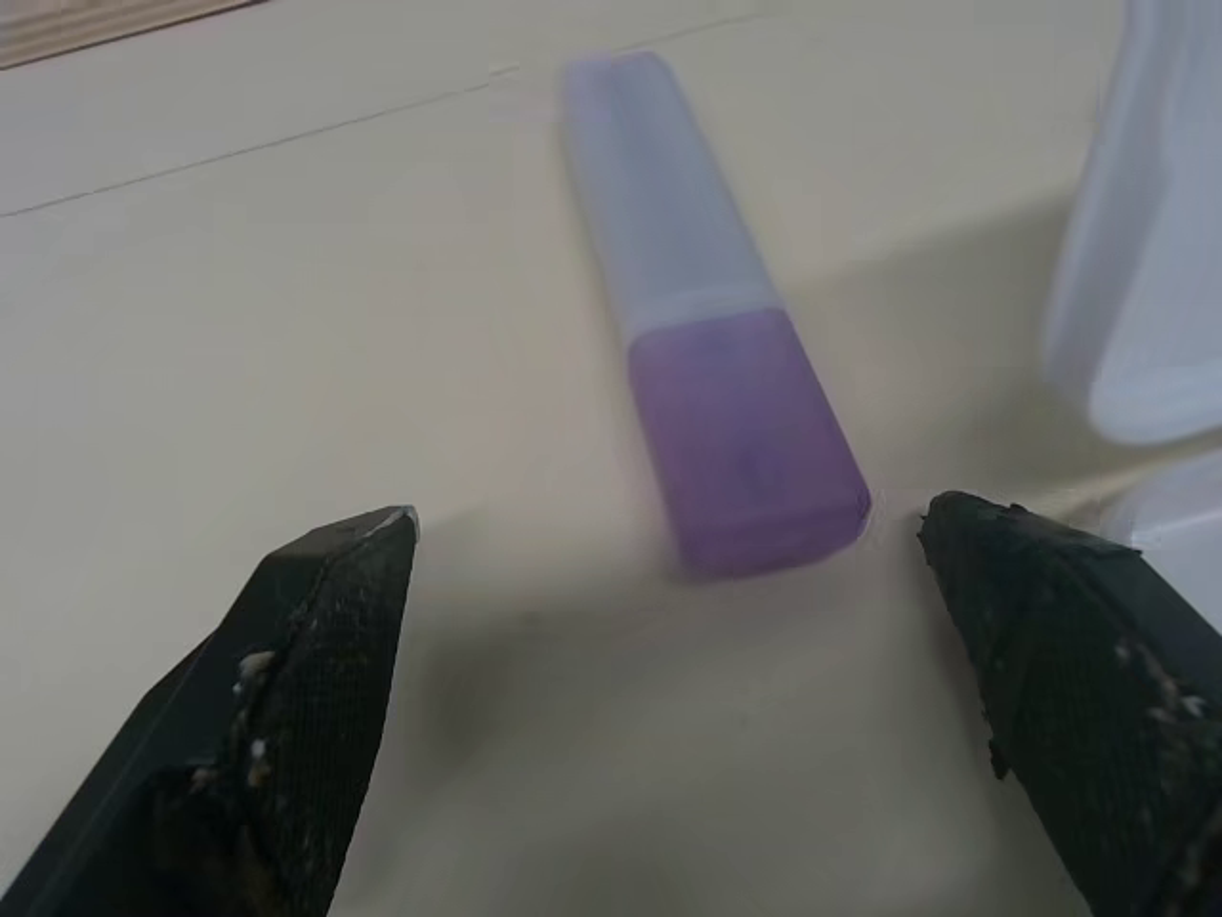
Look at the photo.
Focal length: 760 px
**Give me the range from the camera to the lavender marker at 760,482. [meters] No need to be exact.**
Around 0.10 meters.

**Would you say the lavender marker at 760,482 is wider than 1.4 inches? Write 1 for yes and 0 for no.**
0

